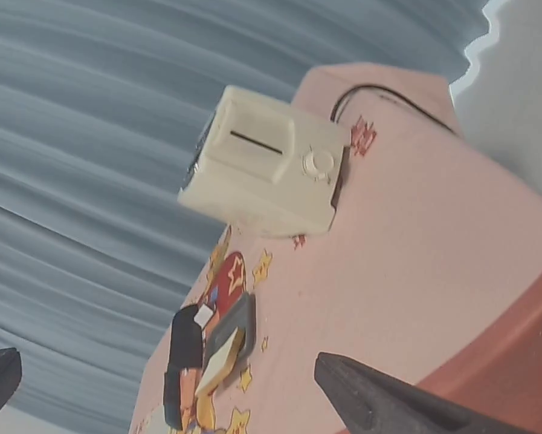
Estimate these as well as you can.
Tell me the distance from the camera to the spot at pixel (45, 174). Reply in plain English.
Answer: It's about 44.6 inches away.
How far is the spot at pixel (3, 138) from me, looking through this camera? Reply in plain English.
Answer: About 39.7 inches from the camera.
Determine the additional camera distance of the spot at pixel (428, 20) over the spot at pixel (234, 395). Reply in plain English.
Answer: Roughly 26.8 inches farther from the camera.
